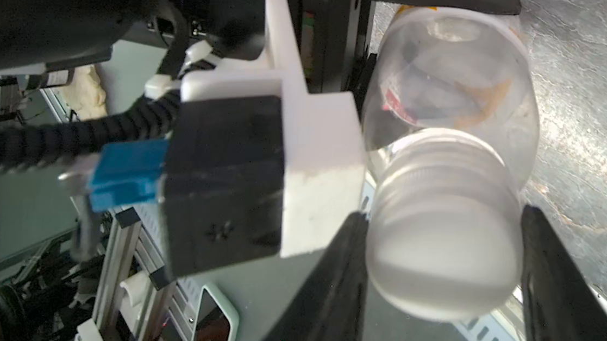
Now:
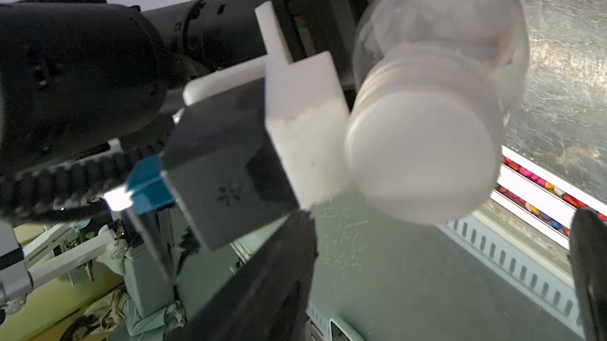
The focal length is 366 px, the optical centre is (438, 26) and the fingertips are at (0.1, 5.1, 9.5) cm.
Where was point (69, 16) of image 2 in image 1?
out of view
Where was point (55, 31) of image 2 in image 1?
out of view
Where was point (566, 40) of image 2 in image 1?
[548, 77]
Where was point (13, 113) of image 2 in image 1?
out of view
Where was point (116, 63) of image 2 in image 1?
out of view
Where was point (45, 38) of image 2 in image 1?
out of view
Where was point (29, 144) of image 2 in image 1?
out of view
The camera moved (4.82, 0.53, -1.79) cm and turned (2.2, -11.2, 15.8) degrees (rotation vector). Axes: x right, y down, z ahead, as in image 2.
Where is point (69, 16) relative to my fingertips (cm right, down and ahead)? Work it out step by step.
In image 1: out of view, so can't triangulate
Depth by eye ~ 15.0 cm
Right of the camera = (x - centre x) * depth / focal length = (69 - 438) * 15.0 / 366 = -15.1 cm
Down from the camera = (y - centre y) * depth / focal length = (16 - 26) * 15.0 / 366 = -0.4 cm
Offset = (right, down, depth) - fingertips = (-15.1, -0.4, 15.0) - (0.1, 5.1, 9.5) = (-15.2, -5.5, 5.5) cm
Would the fingertips close on that exact spot? no
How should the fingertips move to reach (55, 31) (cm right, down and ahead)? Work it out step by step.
In image 1: out of view, so can't triangulate
Depth by eye ~ 14.2 cm
Right of the camera = (x - centre x) * depth / focal length = (55 - 438) * 14.2 / 366 = -14.9 cm
Down from the camera = (y - centre y) * depth / focal length = (31 - 26) * 14.2 / 366 = 0.2 cm
Offset = (right, down, depth) - fingertips = (-14.9, 0.2, 14.2) - (0.1, 5.1, 9.5) = (-15.0, -4.9, 4.7) cm
Would the fingertips close on that exact spot? no
